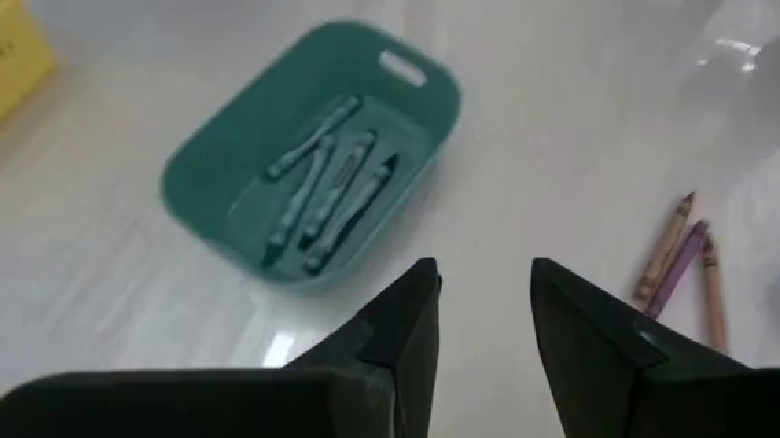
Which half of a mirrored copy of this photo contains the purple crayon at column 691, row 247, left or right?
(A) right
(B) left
(B) left
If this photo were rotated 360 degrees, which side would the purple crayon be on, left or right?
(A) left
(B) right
(B) right
